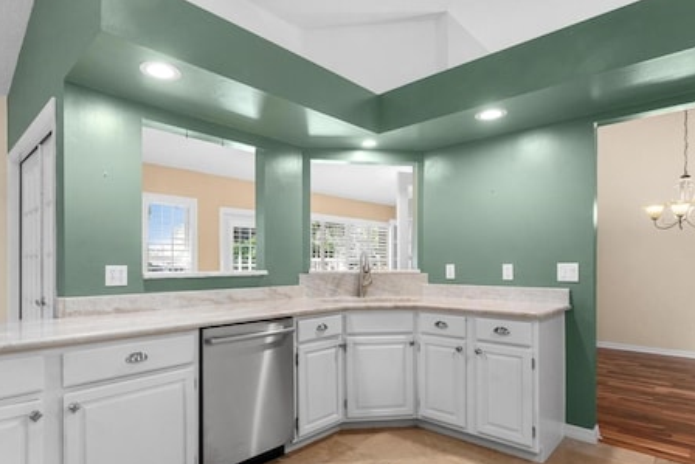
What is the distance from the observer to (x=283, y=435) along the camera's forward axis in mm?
2271

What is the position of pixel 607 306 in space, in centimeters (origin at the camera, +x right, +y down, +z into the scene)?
(348, 104, 572)

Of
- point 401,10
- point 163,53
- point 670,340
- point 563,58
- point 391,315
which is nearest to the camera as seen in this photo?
point 163,53

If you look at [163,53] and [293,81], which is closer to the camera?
[163,53]

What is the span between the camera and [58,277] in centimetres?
201

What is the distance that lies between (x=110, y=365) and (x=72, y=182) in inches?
42.2

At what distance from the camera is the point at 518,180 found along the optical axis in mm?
3179

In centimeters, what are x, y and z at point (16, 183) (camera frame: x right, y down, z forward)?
(-263, -38, 302)

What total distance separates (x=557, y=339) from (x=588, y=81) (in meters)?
1.56

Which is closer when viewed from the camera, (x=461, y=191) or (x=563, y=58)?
(x=563, y=58)

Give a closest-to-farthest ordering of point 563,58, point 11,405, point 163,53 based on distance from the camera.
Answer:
point 11,405
point 163,53
point 563,58

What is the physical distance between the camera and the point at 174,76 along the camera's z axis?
2119mm

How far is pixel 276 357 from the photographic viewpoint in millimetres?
2251

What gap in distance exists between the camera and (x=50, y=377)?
1.40m

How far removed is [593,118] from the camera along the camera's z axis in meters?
2.91

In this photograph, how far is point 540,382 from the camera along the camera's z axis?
7.92 ft

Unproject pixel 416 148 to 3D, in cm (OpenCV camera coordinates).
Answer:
(57, -70, 361)

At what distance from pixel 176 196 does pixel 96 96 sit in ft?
12.1

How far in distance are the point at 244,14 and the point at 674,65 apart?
8.77 ft

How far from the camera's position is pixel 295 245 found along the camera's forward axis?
3.27 meters

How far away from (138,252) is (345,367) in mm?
1533

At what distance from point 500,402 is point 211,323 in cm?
181

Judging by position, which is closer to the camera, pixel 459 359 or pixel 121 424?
pixel 121 424
